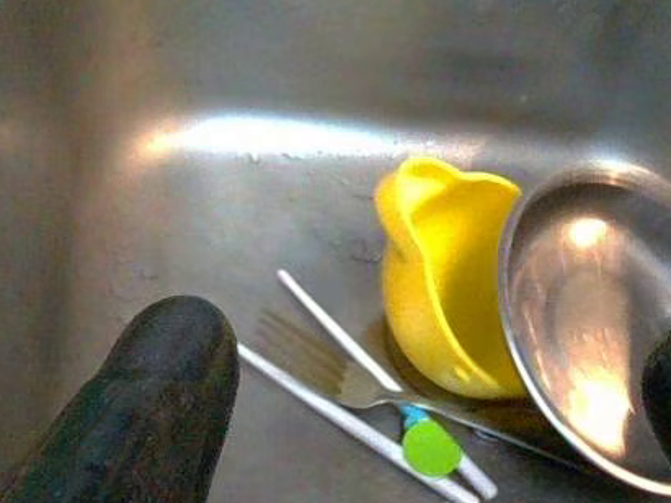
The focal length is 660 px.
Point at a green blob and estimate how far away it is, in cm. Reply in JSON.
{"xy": [431, 449], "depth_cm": 28.2}
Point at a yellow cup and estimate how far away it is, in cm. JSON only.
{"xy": [435, 281], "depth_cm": 26.6}
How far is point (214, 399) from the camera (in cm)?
8.9
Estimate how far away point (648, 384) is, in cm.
10.4
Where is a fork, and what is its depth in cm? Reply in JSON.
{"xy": [320, 366], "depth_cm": 29.4}
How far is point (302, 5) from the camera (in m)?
0.319
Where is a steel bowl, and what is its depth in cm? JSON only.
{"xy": [613, 330], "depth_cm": 29.2}
